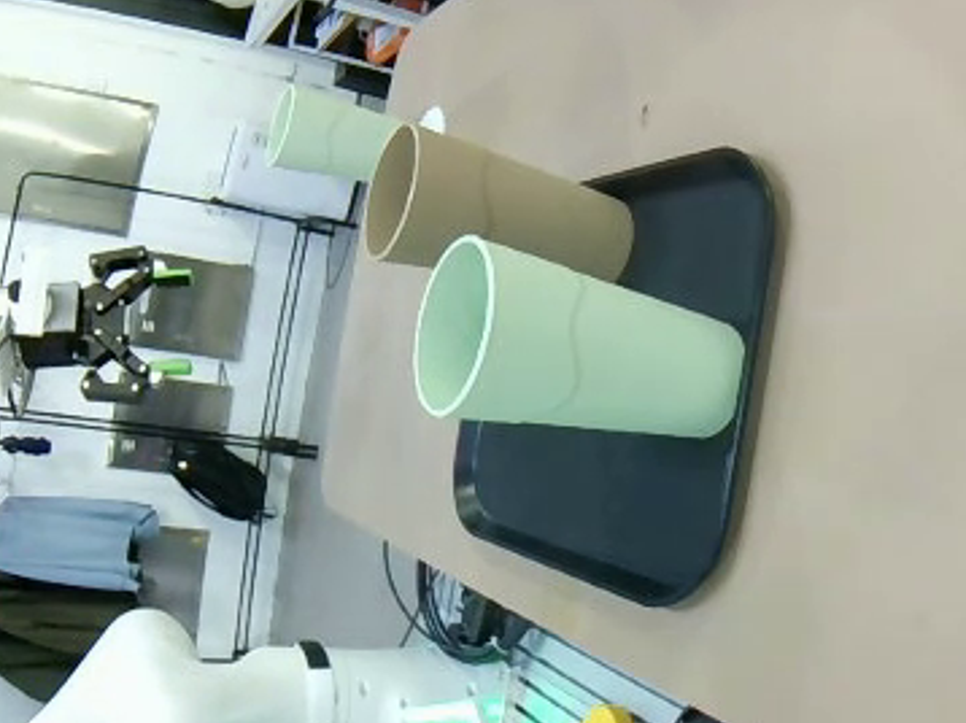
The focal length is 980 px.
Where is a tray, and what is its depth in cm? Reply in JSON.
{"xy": [624, 511], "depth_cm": 60.0}
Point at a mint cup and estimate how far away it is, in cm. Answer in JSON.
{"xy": [527, 341], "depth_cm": 42.9}
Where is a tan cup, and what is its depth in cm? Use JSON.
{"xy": [438, 187], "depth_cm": 53.1}
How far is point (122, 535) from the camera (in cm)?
380.4
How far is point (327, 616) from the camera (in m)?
3.742
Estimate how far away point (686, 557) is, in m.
0.544
